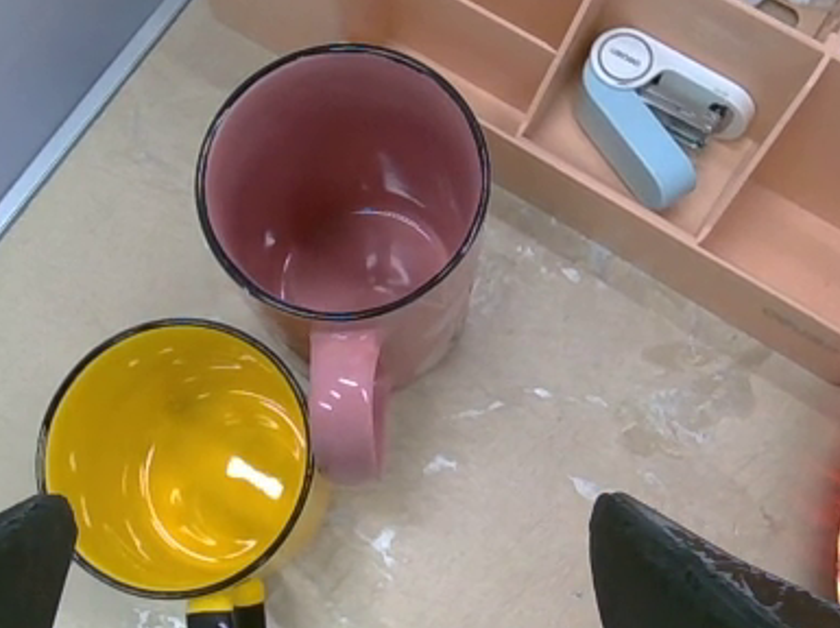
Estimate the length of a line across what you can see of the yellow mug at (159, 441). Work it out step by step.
Physical size ≈ 9.0 cm
Opposite edges: (80, 362), (280, 562)
Apparent size = √((280 − 80)² + (562 − 362)²) = 283 px
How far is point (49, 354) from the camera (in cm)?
36.3
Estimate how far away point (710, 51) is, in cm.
31.1
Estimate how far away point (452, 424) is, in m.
0.35
